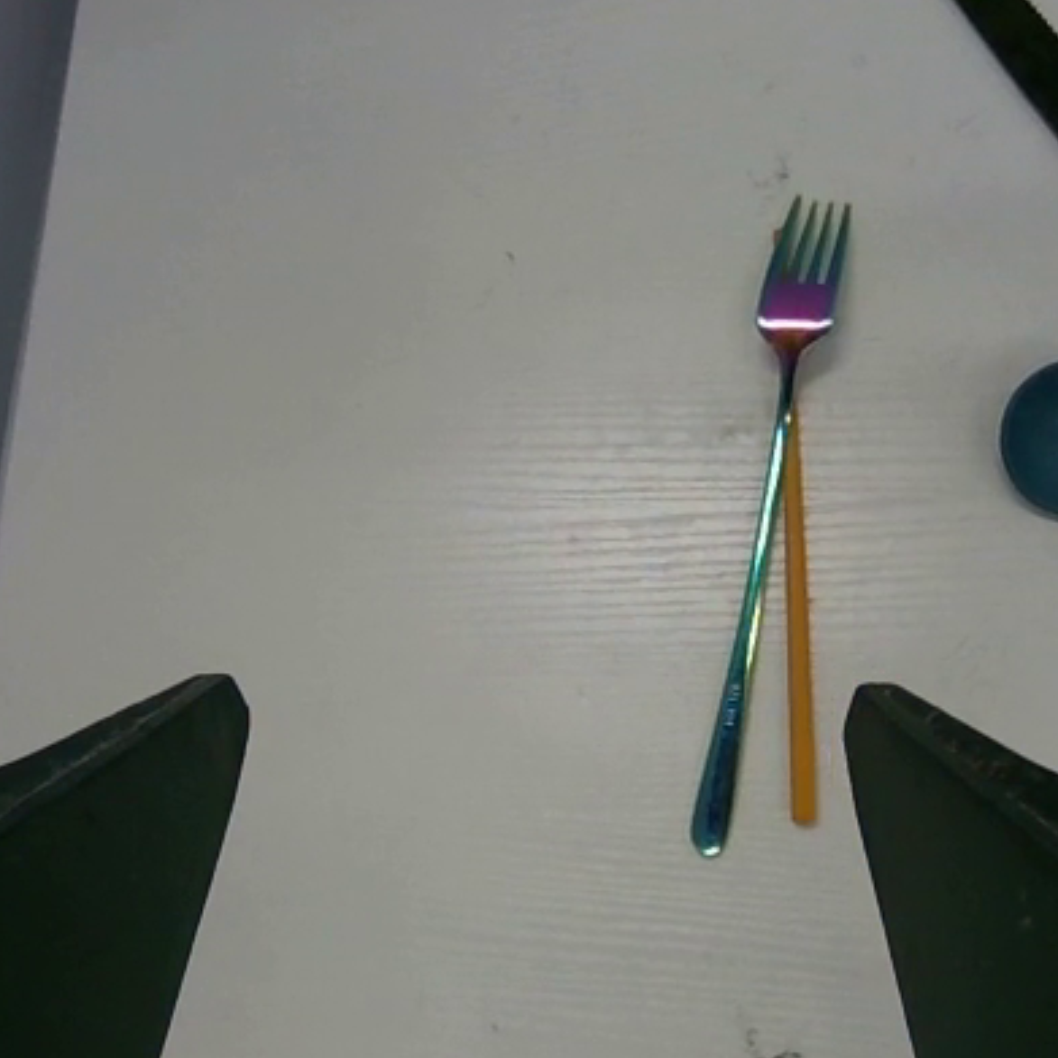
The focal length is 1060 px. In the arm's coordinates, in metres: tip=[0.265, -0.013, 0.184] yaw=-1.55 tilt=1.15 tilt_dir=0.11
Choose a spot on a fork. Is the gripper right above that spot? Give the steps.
Fork: at (764, 526)
Going straight down, the gripper lands at: (684, 789)
Error right in the picture ≈ 0.027 m
Error up in the picture ≈ 0.078 m
Picture right, in the arm's axes = (cos(yaw), sin(yaw)) = (cos(-1.55), sin(-1.55)) = (0.021, -1.000)
Picture up, in the arm's axes = (-sin(yaw), cos(yaw)) = (1.000, 0.021)
Move = error right × picture right + error up × picture up = 0.027 × (0.021, -1.000) + 0.078 × (1.000, 0.021) = (0.079, -0.025) m
Target = tip + move = (0.265, -0.013) + (0.079, -0.025) = (0.344, -0.038) m
Distance to move = √(0.079² + (-0.025)²) = 0.083 m
Lined up (within 0.02 m)? 0.083 ≥ 0.02, so no
